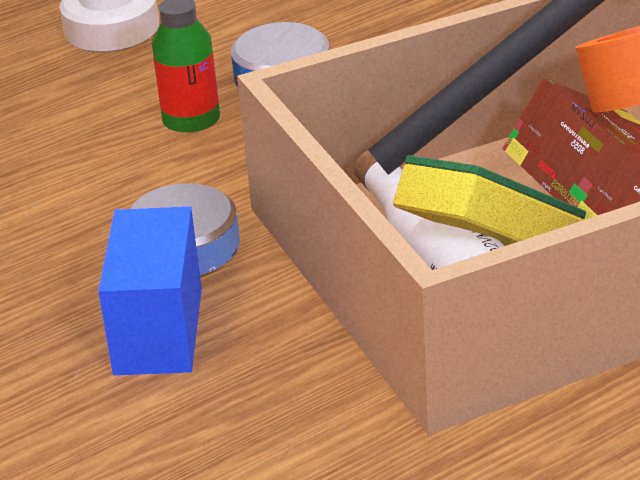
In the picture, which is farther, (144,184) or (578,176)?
(144,184)

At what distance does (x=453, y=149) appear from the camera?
4.618ft

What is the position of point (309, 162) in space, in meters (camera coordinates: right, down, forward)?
(-0.007, -0.053, 1.204)

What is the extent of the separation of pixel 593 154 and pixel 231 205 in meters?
0.27

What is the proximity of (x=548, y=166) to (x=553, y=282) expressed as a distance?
0.571 ft

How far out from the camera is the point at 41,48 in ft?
5.27

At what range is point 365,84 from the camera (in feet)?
4.39

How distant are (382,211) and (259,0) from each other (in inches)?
15.00

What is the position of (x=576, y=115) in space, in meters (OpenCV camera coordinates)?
(0.184, -0.090, 1.261)

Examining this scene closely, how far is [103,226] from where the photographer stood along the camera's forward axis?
1.36m

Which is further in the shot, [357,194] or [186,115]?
[186,115]

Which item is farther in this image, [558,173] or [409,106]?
[409,106]

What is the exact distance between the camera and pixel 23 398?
1.20m

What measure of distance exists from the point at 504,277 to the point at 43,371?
0.34m

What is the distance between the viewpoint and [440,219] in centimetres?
120.1

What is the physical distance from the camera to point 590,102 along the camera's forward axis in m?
1.27

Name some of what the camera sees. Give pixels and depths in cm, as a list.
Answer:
- block (151, 291): 117.1 cm
- sponge (479, 200): 116.0 cm

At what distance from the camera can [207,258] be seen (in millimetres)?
1290
